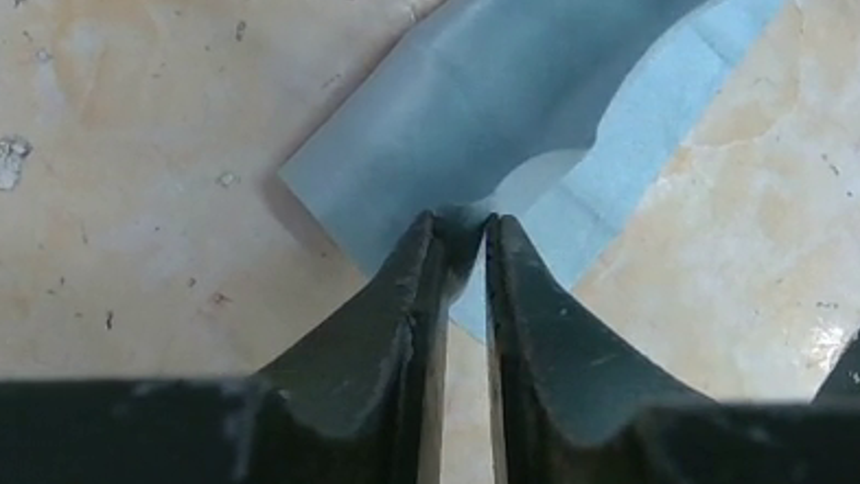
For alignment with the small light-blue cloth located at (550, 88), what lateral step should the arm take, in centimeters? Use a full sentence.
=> Lining my fingers up with the small light-blue cloth located at (550, 88) takes a sideways move of 1.7 centimeters right.
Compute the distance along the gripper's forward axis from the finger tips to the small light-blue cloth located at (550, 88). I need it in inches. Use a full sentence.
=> To be level with the small light-blue cloth located at (550, 88), the gripper must still advance 1.5 inches.
